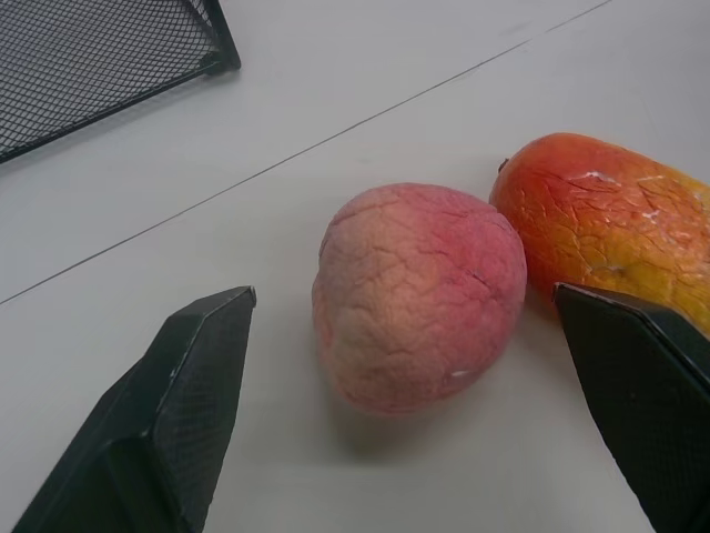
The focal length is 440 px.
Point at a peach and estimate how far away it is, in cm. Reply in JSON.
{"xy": [415, 295], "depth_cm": 9.2}
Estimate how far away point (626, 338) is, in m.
0.075
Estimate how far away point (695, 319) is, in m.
0.105
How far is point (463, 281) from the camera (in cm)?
9.5
